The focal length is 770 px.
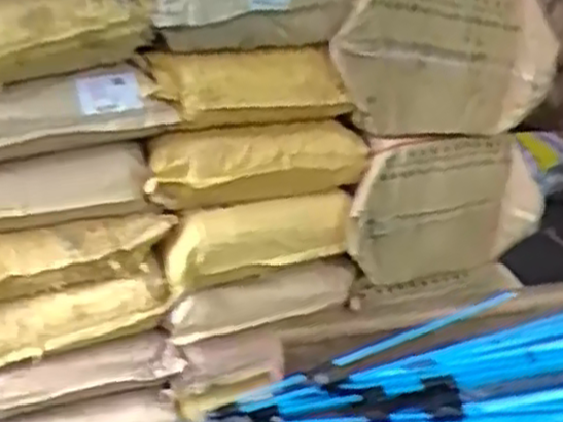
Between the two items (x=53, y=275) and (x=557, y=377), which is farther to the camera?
(x=53, y=275)

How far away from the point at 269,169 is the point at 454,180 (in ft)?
1.258

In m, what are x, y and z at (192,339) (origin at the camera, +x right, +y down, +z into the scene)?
(-0.171, 0.248, 1.493)

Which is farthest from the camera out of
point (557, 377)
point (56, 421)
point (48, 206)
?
point (56, 421)

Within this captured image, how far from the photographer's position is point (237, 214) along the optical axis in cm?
142.3

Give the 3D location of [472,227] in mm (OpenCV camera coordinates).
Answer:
(411, 36, 1673)

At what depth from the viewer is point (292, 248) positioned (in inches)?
58.69

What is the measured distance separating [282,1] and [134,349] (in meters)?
0.698

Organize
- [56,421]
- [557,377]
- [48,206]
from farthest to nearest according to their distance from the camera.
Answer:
1. [56,421]
2. [48,206]
3. [557,377]

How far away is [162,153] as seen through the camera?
1350 millimetres

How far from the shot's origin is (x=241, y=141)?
1445mm

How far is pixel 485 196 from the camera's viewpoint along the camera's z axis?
1638mm

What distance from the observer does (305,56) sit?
137.2cm

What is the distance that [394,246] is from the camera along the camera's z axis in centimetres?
161.4

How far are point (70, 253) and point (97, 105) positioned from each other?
27.3cm

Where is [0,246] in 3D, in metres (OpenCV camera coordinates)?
(-0.479, 0.061, 1.307)

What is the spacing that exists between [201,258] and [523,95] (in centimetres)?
69.2

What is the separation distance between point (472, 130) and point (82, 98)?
73.9 cm

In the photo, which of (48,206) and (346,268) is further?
(346,268)

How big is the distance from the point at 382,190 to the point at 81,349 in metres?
0.644

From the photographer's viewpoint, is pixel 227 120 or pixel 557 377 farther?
pixel 227 120

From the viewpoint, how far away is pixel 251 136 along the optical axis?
144.7 cm

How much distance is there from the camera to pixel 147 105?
128.4 centimetres
